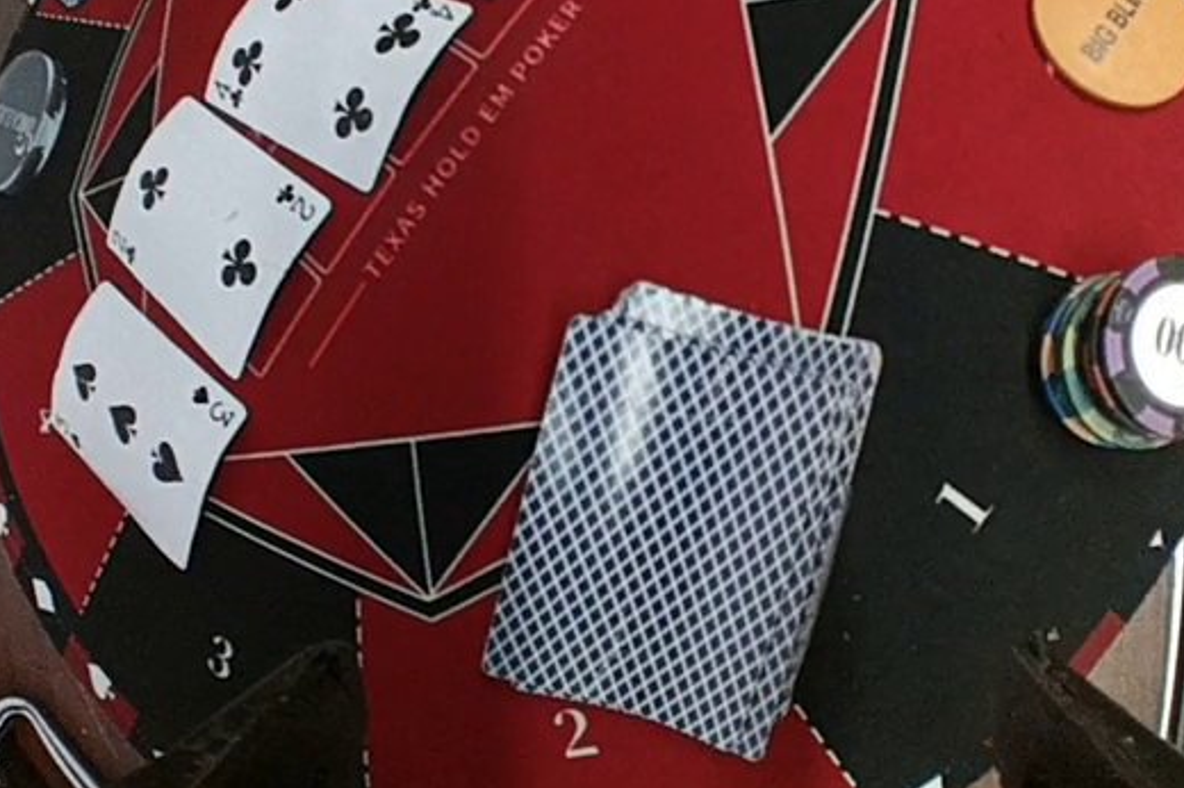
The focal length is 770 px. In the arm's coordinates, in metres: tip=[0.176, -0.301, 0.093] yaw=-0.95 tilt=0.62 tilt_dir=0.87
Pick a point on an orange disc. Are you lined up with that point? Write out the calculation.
Orange disc: pixel (1114, 21)
Going straight down, the gripper lands at: (728, 609)
Offset right in the image ≈ 0.103 m
Offset up in the image ≈ 0.137 m
Image right, in the arm's axes = (cos(yaw), sin(yaw)) = (cos(-0.95), sin(-0.95)) = (0.582, -0.813)
Image up, in the arm's axes = (-sin(yaw), cos(yaw)) = (0.813, 0.582)
Move = offset right × image right + offset up × image up = 0.103 × (0.582, -0.813) + 0.137 × (0.813, 0.582) = (0.171, -0.004) m
Goal = tip + move = (0.176, -0.301) + (0.171, -0.004) = (0.347, -0.305) m
Distance to move = √(0.171² + (-0.004)²) = 0.171 m
Lined up (within 0.02 m)? 0.171 ≥ 0.02, so no
